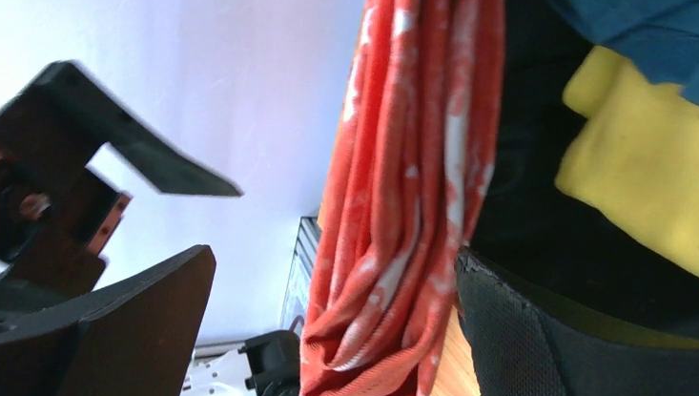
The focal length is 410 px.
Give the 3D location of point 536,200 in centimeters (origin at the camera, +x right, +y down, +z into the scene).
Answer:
(11.0, 0.2, 24.2)

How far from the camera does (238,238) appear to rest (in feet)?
2.403

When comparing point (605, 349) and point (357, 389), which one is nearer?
point (605, 349)

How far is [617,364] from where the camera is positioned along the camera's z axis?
5.9cm

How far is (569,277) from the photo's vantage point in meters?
0.224

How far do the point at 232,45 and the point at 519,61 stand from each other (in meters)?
0.459

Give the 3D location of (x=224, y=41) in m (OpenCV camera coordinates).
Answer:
(-0.175, -0.219, 0.572)

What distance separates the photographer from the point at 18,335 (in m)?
0.067

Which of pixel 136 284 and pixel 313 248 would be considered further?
pixel 313 248

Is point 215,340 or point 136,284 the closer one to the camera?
point 136,284

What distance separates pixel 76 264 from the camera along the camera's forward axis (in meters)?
0.245

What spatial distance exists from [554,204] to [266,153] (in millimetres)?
511

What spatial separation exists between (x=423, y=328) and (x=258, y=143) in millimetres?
542

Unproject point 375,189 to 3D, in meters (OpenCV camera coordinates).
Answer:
(0.010, -0.003, 0.157)

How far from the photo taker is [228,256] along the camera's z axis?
743mm

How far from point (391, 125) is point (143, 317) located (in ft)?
0.337

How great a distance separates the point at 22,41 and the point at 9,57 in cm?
2.7

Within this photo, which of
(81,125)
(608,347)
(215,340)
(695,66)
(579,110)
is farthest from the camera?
(215,340)

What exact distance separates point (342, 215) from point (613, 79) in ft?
0.455

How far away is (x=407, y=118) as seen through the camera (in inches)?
6.25

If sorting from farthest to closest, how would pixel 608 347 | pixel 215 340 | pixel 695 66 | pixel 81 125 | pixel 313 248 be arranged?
pixel 215 340 → pixel 313 248 → pixel 81 125 → pixel 695 66 → pixel 608 347

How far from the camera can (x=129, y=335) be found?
3.66 inches

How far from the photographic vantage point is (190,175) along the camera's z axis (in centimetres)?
25.4
